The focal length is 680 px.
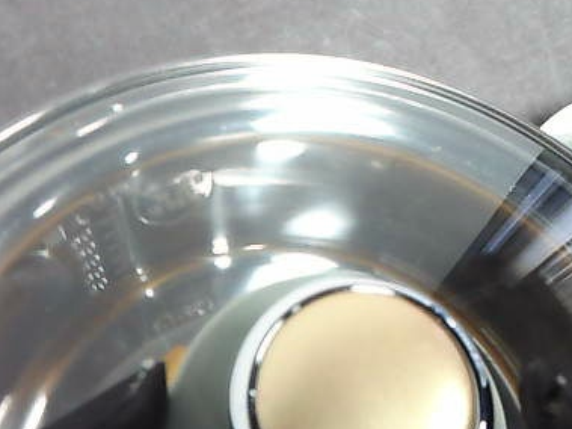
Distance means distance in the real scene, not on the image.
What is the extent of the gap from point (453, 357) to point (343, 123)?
0.119 meters

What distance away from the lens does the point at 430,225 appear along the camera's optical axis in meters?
0.231

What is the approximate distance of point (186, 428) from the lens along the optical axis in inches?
5.05

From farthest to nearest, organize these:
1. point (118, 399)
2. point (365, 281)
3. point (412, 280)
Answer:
point (412, 280)
point (365, 281)
point (118, 399)

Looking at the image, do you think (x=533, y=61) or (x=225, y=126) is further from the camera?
(x=533, y=61)

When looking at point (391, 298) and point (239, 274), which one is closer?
point (391, 298)

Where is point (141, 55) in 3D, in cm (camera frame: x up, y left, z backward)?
(8.8, 8.0, -39.4)

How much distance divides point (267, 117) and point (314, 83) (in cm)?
1.9

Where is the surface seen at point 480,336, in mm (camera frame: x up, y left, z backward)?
(-42, -67, -231)

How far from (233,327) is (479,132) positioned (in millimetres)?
125

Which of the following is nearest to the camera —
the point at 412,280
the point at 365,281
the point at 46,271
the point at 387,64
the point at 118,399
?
the point at 118,399

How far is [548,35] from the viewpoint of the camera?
435 millimetres

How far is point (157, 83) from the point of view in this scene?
0.222 metres

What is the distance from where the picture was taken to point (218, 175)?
0.230 meters

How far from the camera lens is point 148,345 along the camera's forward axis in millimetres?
238

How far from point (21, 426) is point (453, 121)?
16.5 centimetres

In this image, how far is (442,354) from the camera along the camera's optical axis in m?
0.125

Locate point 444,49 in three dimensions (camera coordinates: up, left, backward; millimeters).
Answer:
(102, -98, -420)

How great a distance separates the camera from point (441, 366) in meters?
0.124

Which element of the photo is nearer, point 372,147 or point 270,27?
point 372,147

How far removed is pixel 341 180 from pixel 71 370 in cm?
10.7

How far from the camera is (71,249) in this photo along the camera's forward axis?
217mm

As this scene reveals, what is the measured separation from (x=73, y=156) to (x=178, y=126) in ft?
0.108
